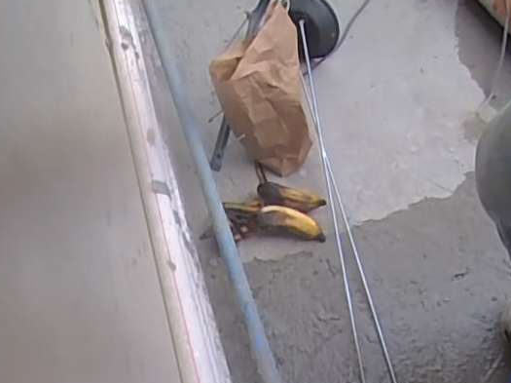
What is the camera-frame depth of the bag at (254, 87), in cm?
79.6
